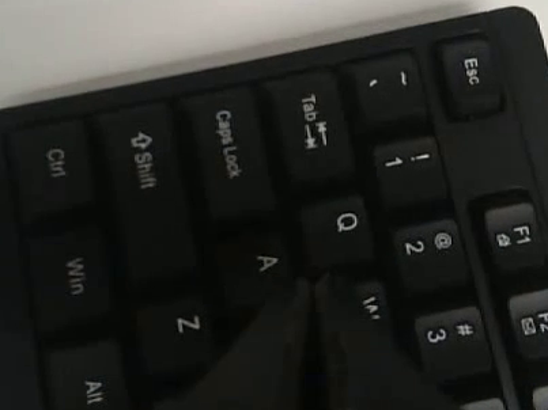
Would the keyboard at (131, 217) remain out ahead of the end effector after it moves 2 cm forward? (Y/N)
Y.
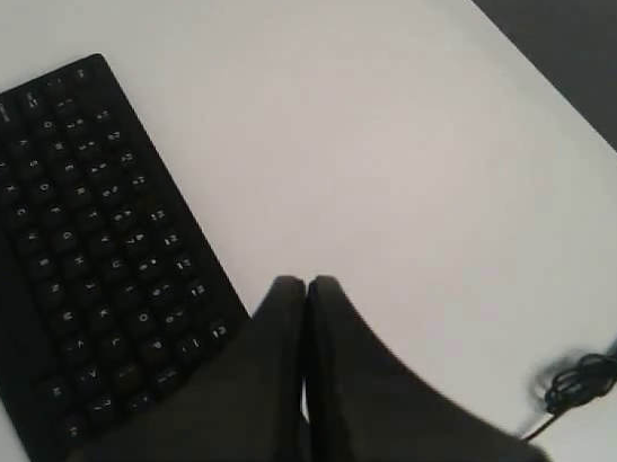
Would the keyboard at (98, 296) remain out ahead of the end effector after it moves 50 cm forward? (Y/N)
N.
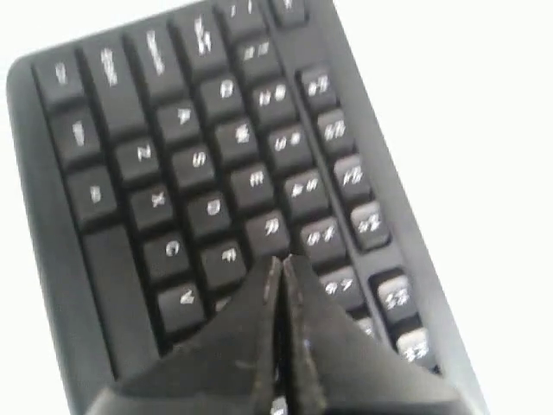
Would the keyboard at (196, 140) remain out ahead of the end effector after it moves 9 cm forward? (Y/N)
N.
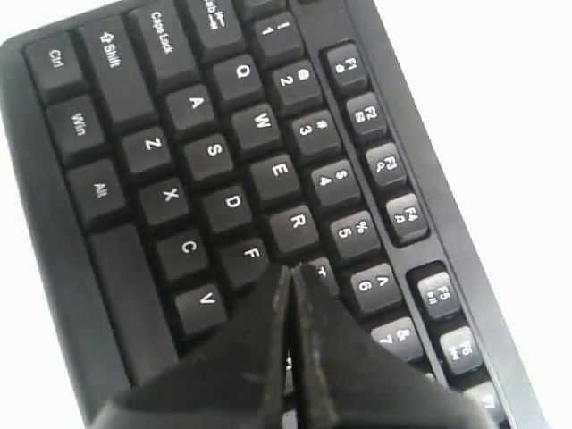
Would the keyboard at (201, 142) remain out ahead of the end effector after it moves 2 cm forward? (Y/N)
Y.
